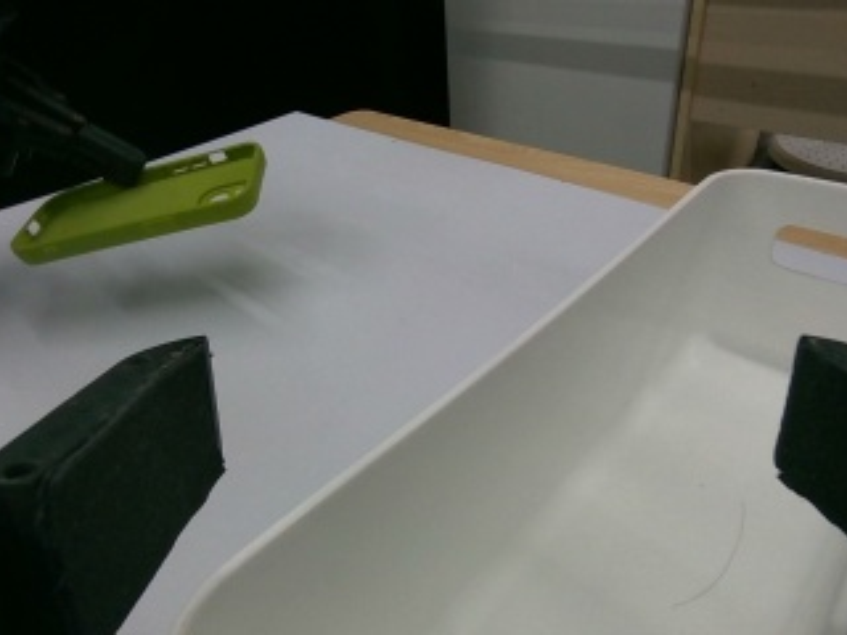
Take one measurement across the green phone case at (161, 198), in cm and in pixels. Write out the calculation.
Actual size ≈ 15.6 cm
Opposite edges: (16, 233), (261, 175)
Size in pixels = √((261 − 16)² + (233 − 175)²) = 252 px
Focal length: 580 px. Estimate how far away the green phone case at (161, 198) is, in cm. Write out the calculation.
Distance from the camera = focal length × actual size ÷ size in pixels = 580 × 15.6 ÷ 252 = 35.9 cm
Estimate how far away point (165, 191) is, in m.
0.364
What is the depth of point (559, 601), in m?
0.198
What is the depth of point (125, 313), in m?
0.379
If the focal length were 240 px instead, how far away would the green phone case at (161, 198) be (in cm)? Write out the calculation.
Distance from the camera = focal length × actual size ÷ size in pixels = 240 × 15.6 ÷ 252 = 14.9 cm
